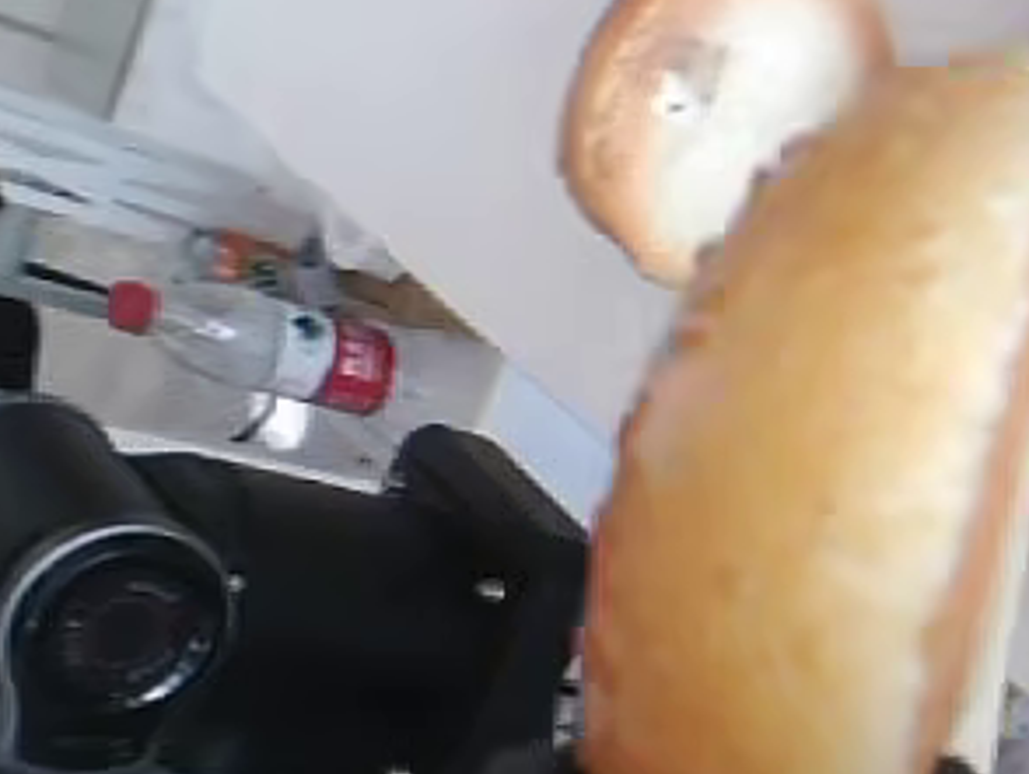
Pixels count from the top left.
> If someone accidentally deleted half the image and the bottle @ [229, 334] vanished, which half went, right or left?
left
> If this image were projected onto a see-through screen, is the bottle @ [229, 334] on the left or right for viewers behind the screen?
right
